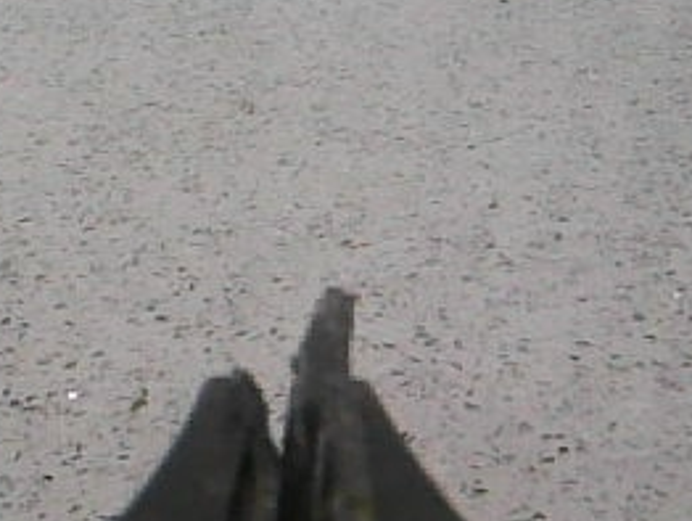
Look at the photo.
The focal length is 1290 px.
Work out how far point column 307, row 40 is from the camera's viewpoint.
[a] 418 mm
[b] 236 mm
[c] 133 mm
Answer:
[a] 418 mm
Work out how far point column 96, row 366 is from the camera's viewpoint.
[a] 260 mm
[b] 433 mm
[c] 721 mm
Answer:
[a] 260 mm
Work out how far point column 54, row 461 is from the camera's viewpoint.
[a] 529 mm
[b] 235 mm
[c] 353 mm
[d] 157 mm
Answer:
[b] 235 mm
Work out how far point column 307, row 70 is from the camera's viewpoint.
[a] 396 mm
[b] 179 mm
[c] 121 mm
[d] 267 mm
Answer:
[a] 396 mm
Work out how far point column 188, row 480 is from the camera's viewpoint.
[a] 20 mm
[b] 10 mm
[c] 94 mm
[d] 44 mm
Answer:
[c] 94 mm
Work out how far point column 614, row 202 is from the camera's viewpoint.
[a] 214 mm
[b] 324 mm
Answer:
[b] 324 mm
